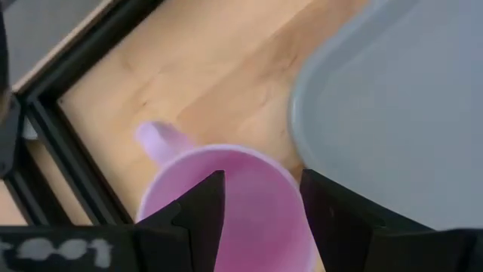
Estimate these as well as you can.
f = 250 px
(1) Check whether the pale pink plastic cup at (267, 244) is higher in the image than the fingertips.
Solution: no
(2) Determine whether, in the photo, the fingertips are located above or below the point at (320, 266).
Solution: above
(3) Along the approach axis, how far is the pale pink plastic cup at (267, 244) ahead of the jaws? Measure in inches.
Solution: 2.2 in
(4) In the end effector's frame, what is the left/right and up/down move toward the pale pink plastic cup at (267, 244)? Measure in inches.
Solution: right by 0.3 in / down by 3.5 in
